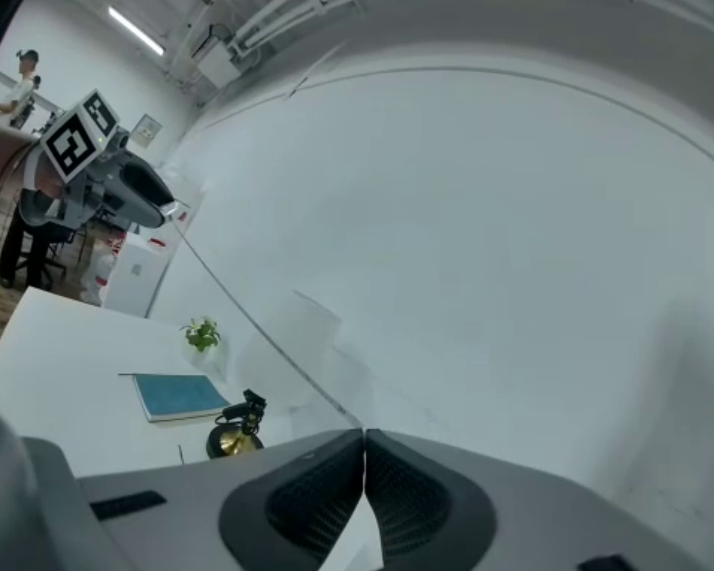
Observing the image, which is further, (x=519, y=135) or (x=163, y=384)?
(x=519, y=135)

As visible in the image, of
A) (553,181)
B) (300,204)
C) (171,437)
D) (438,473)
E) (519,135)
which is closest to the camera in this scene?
(438,473)

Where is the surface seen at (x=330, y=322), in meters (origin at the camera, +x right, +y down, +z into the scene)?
(-0.045, 0.061, 0.376)

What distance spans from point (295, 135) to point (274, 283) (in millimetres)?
810

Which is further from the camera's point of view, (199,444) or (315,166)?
(315,166)

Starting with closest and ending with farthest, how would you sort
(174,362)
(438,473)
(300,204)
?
1. (438,473)
2. (174,362)
3. (300,204)

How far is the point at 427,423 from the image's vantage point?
34.6cm

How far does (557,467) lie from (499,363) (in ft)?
0.710

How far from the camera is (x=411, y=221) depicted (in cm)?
52.2

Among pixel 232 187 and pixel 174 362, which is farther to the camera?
pixel 232 187

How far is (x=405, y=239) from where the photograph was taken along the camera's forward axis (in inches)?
20.07

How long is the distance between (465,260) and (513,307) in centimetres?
13.1

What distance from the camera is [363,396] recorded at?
0.416m

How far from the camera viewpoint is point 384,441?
0.086 metres

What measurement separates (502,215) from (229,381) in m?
0.853

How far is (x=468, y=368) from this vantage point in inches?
13.99

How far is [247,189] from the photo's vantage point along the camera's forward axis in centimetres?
99.9

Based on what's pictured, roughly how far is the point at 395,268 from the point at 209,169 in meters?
1.809

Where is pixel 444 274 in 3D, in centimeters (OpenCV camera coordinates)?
(17.6, -2.6, 44.1)

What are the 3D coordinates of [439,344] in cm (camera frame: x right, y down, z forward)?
(15.5, 10.8, 39.3)

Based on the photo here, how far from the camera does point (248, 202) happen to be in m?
0.933

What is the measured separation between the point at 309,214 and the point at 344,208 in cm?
12.4

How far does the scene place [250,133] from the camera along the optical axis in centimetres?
138.3
